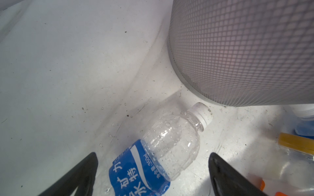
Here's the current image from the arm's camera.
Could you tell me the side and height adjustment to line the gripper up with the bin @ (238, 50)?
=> Right by 0.061 meters / up by 0.079 meters
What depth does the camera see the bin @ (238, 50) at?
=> Approx. 0.079 meters
